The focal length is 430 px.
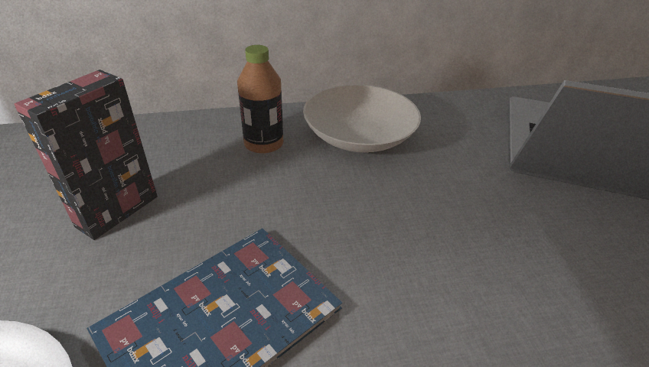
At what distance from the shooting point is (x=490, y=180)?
59.5cm

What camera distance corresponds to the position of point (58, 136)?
0.41m

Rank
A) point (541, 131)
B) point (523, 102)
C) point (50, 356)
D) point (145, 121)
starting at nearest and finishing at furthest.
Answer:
point (50, 356), point (541, 131), point (145, 121), point (523, 102)

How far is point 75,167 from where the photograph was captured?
43.5 cm

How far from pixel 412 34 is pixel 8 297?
0.83m

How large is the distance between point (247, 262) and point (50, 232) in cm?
24.0

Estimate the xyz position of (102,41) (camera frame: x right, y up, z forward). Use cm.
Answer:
(-42.1, 26.9, 81.2)

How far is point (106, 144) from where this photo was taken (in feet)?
1.50

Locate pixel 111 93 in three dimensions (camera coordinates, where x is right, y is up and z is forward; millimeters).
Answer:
(-218, 92, 439)

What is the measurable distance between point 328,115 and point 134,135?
31.0cm

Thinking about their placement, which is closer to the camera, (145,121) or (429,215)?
(429,215)

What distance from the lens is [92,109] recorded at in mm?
428

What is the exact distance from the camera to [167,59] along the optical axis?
0.86 meters

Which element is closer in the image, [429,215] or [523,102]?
[429,215]

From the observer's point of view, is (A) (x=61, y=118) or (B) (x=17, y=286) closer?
(A) (x=61, y=118)

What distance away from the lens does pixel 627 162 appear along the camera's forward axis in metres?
0.51

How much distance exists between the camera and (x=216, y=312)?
41.1cm

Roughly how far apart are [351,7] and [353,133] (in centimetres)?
33.8

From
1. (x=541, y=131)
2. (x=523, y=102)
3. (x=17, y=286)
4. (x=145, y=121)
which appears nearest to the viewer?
(x=17, y=286)

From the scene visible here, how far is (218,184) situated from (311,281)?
20.8 cm

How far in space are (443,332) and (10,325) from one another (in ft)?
1.29

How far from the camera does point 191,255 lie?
47.6 centimetres

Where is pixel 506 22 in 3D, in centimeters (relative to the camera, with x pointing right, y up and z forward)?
(40.4, 35.8, 95.3)
